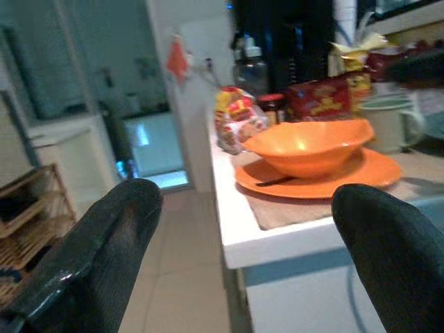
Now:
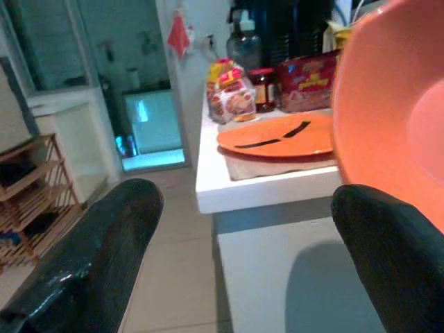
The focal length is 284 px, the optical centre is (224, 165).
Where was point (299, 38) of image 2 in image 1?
[304, 61]
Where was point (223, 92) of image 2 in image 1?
[233, 122]
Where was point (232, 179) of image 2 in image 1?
[261, 227]
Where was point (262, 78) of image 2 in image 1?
[272, 105]
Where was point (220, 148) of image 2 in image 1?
[238, 185]
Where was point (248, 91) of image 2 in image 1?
[259, 119]
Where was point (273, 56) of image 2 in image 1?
[280, 80]
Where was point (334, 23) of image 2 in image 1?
[340, 45]
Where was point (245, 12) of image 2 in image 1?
[250, 39]
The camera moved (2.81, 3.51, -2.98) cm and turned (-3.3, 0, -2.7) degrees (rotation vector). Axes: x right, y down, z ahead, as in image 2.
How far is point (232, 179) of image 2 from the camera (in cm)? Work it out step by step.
Same point in image 1: (261, 227)
Lens distortion: small
Without the rotation = (261, 227) rotated by (3.3, 0, 2.7) degrees = (258, 212)
Disparity in y = 212 - 179 = 33 px
Pixels from centre = 212 - 165 = 47 px
Depth = (focal length * move down - pixels from centre * move ahead) / disparity = (284 * 3.51 - 47 * (-2.98)) / 33 = (996.84 - (-140.06)) / 33 = 1136.9 / 33 = 34.5 cm
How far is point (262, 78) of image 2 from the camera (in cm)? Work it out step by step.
Same point in image 1: (272, 105)
Lens distortion: small
Without the rotation = (272, 105) rotated by (3.3, 0, 2.7) degrees = (276, 90)
Disparity in x = 276 - 262 = 14 px
Pixels from centre = 276 - 224 = 52 px
Depth = (focal length * move right - pixels from centre * move ahead) / disparity = (284 * 2.81 - 52 * (-2.98)) / 14 = (798.04 - (-154.96)) / 14 = 953 / 14 = 68.1 cm
